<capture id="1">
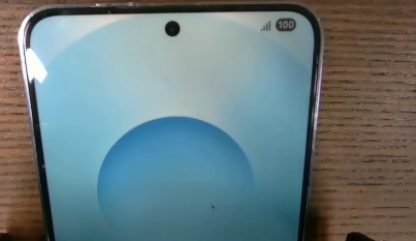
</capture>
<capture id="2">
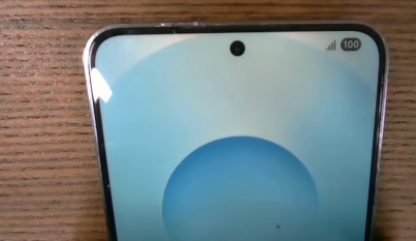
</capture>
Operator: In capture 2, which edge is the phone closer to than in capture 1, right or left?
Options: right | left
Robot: right
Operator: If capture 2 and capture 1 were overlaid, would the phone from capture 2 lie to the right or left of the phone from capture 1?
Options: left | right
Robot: right
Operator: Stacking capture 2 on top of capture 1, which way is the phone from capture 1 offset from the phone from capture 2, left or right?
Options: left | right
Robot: left
